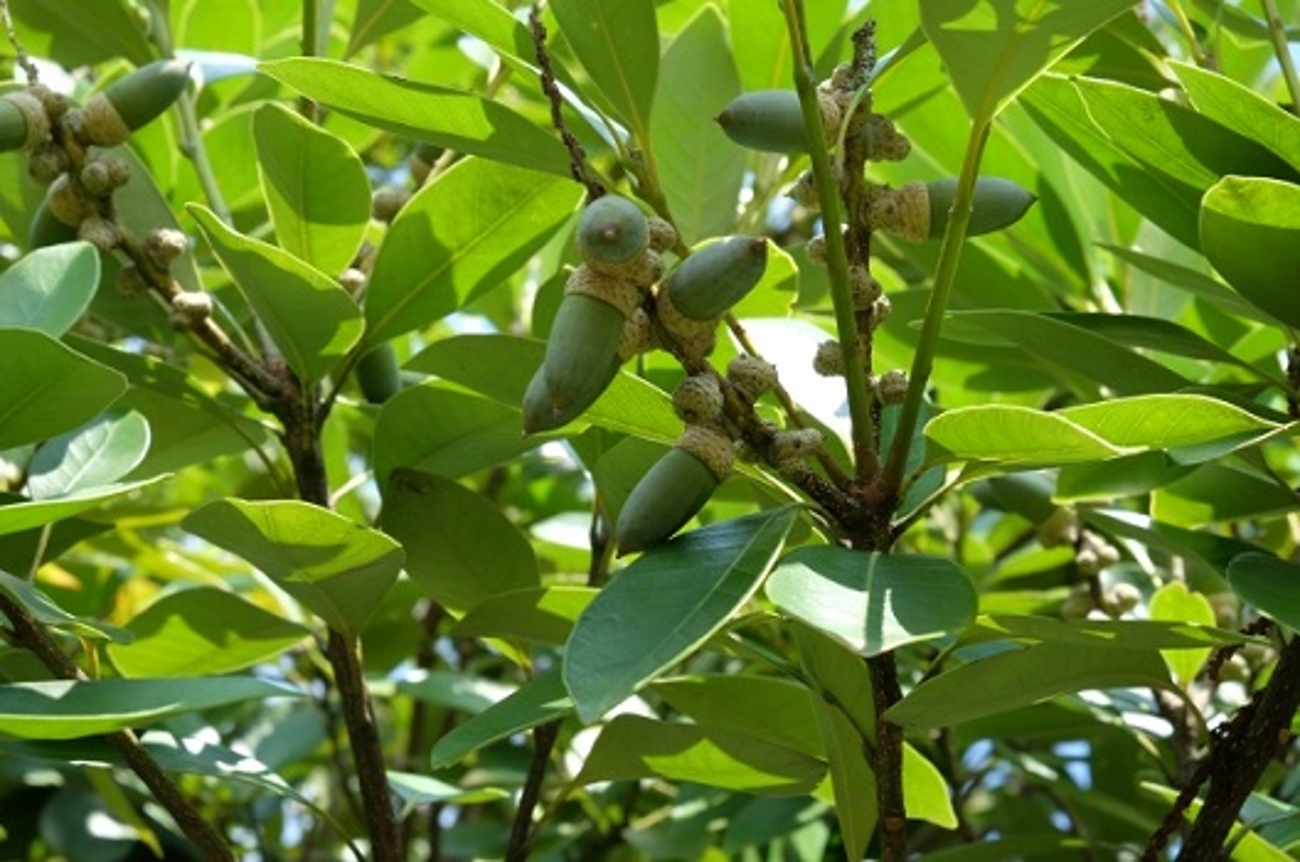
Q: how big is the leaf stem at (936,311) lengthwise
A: about 6.4 centimeters
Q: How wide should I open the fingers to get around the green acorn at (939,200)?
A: about 1.0 centimeters
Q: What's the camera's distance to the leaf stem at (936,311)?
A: about 47.7 centimeters
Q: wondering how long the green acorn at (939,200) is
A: about 2.8 centimeters
